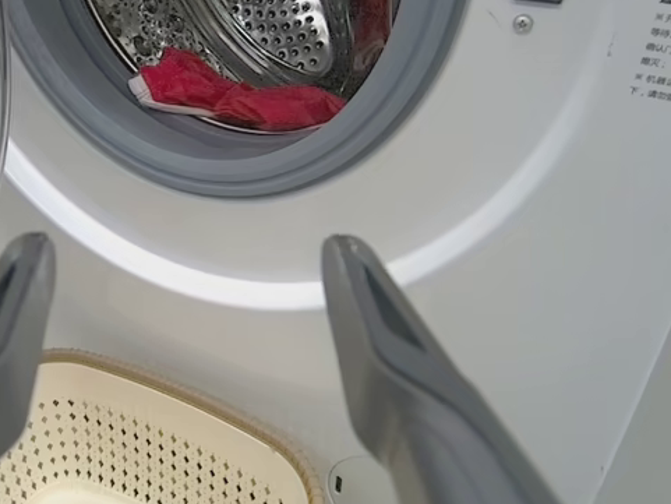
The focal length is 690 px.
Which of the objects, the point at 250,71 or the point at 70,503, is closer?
the point at 70,503

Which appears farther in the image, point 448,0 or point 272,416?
point 272,416

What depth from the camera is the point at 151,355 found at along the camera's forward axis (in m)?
0.534

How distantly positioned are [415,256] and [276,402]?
0.165 m

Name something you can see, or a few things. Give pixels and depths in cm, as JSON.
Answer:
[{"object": "clothes", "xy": [232, 95], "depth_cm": 52.1}]

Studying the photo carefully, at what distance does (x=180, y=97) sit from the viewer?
502mm

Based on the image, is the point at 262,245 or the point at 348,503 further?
the point at 348,503

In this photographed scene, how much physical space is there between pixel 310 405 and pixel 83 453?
0.216m

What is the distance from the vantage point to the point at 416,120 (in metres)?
0.385

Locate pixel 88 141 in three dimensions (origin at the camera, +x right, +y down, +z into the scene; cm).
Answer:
(-17.6, -8.1, 46.7)

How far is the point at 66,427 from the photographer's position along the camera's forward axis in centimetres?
55.1

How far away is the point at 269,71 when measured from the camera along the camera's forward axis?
792 mm

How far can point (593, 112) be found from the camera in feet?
1.112

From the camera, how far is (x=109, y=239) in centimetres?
50.4

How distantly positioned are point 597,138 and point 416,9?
0.337ft

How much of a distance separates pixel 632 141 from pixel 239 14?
548 millimetres

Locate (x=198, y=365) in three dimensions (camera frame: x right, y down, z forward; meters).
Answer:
(-0.104, 0.086, 0.519)

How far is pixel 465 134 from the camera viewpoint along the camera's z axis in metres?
0.381
